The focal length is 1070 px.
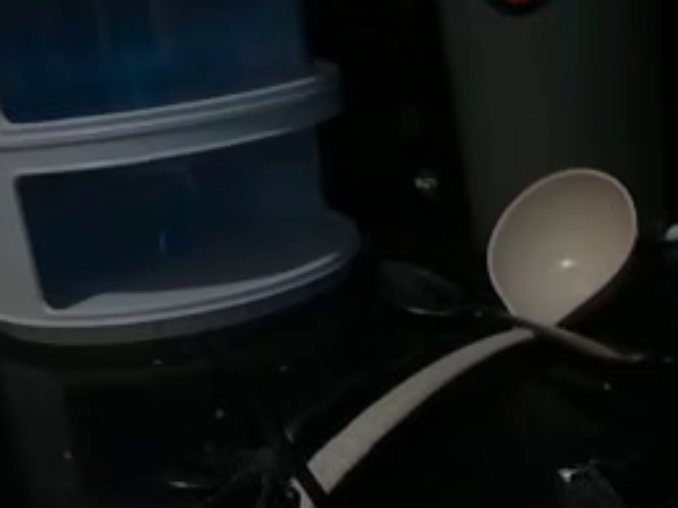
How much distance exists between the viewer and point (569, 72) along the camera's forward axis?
54.1 centimetres

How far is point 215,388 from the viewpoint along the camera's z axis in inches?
18.44

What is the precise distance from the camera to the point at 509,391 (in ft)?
1.378

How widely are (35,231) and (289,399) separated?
18.8 centimetres

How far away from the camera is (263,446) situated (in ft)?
1.311

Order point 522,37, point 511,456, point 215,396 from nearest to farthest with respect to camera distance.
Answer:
1. point 511,456
2. point 215,396
3. point 522,37

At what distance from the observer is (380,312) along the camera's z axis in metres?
0.531

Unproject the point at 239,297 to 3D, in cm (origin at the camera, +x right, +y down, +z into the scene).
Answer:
(-5.2, 2.3, 54.9)

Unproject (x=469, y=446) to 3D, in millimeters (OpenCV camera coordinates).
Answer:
(47, 69, 380)

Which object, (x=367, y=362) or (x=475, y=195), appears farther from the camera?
(x=475, y=195)

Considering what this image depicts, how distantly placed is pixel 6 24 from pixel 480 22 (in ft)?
0.784

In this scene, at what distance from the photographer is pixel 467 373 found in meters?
0.441

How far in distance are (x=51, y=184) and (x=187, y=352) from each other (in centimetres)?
11.9

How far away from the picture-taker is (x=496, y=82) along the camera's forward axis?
554 mm

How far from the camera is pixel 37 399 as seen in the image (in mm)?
483

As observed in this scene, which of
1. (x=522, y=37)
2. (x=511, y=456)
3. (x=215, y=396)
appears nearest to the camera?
(x=511, y=456)

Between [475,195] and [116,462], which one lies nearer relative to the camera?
[116,462]

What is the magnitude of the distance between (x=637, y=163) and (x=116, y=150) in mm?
268

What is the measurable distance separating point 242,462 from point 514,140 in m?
0.252

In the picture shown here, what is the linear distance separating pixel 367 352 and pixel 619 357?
0.113m

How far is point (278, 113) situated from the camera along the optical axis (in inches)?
21.27

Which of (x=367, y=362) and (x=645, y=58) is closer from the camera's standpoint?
(x=367, y=362)

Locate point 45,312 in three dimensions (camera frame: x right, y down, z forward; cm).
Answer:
(-15.4, 3.1, 55.2)
